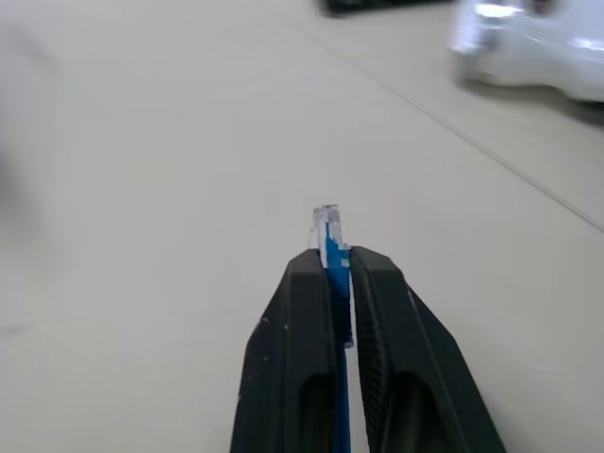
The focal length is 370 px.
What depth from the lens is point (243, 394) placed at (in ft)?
0.199

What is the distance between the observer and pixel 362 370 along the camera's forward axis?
0.074m

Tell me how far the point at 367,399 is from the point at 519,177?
0.612ft

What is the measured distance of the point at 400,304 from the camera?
70 mm

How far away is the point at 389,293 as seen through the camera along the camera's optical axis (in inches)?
2.82

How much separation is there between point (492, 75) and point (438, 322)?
239 millimetres

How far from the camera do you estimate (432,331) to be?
0.067 m

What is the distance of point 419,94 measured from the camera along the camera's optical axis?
0.836 feet

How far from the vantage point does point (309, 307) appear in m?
0.069

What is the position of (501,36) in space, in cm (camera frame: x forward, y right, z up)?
(23.3, 12.8, 12.1)

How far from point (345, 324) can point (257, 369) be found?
2.9cm

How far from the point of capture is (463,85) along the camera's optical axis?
25.7cm

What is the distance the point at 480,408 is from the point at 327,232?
0.182 ft

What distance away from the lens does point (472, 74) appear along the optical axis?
25.4 cm

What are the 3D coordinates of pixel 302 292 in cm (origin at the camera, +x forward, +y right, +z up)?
(7.4, 0.1, -1.3)

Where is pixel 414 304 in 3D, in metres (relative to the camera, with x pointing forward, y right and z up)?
(0.072, 0.023, -0.015)
